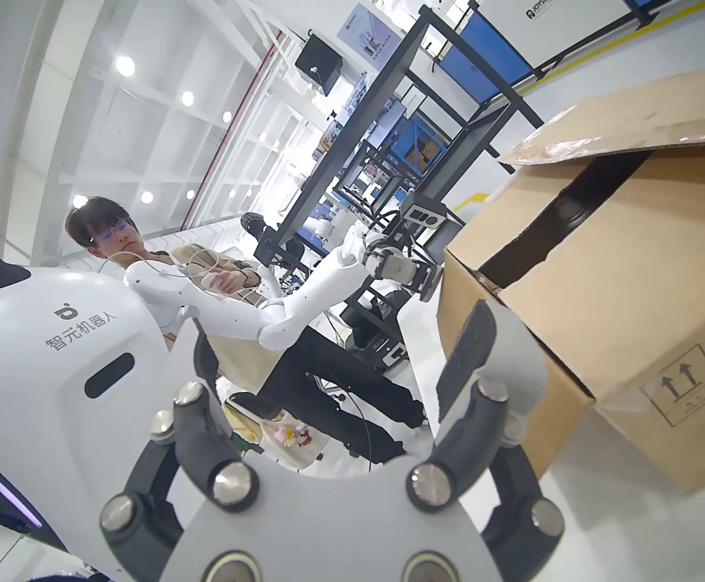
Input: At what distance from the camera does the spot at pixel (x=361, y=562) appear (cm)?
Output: 4.7 cm.
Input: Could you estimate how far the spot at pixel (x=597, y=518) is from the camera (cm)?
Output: 19.8 cm.
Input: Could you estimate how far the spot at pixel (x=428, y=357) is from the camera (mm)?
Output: 537 mm.
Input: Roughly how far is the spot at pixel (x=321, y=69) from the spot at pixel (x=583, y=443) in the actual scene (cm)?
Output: 337.0 cm.
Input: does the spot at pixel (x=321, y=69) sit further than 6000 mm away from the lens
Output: No.
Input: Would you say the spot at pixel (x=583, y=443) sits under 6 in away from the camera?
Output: No.
